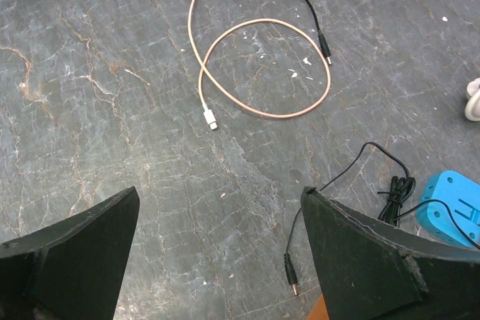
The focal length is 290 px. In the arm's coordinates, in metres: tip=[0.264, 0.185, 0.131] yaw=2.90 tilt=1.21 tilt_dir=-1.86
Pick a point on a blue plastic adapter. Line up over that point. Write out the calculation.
Blue plastic adapter: pixel (451, 188)
Where the gripper would land: (207, 220)
Offset right in the picture ≈ 0.236 m
Offset up in the picture ≈ 0.029 m
Picture right, in the arm's axes = (cos(yaw), sin(yaw)) = (cos(2.90), sin(2.90)) = (-0.971, 0.239)
Picture up, in the arm's axes = (-sin(yaw), cos(yaw)) = (-0.239, -0.971)
Move = offset right * picture right + offset up * picture up = 0.236 * (-0.971, 0.239) + 0.029 * (-0.239, -0.971) = (-0.236, 0.028) m
Goal = tip + move = (0.264, 0.185) + (-0.236, 0.028) = (0.028, 0.213) m
Distance to move = sqrt((-0.236)^2 + 0.028^2) = 0.238 m
Lined up before moving (within 0.02 m)? 0.238 >= 0.02, so no
